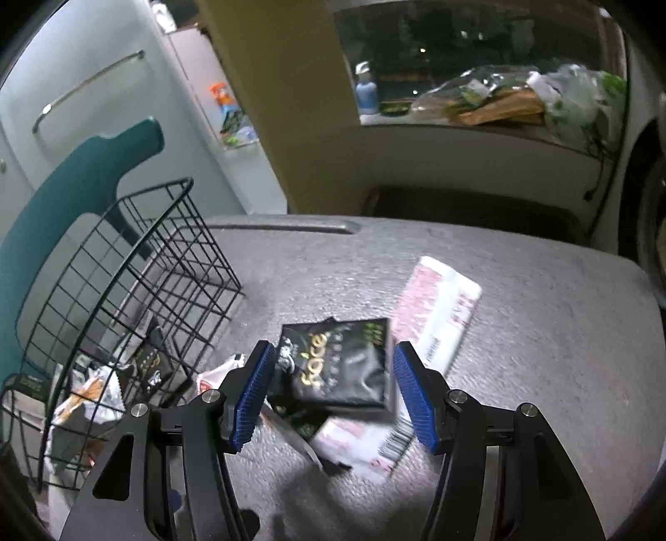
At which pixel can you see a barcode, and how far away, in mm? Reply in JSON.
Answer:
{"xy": [397, 443], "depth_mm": 115}

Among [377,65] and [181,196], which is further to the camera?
[377,65]

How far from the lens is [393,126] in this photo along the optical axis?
0.590 metres

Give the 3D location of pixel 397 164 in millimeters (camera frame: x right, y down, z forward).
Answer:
(189, -336, 673)

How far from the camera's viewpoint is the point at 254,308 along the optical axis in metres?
0.215

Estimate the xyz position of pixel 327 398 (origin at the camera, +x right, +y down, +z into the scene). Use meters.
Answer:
(-0.002, 0.054, 0.110)

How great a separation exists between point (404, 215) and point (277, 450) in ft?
2.322

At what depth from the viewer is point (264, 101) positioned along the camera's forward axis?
0.972 feet

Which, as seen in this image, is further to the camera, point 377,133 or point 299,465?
point 377,133

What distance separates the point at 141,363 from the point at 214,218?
0.733ft

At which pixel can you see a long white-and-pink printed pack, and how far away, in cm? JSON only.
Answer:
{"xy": [437, 308], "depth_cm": 15.3}

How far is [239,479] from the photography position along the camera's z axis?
0.128 metres

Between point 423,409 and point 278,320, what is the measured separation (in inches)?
5.79

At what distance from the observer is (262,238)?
27.1 centimetres

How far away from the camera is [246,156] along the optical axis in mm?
849

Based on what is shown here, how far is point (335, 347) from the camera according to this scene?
0.408ft

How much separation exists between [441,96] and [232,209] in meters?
0.910

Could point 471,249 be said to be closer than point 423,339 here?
No

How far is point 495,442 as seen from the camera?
5.9 cm
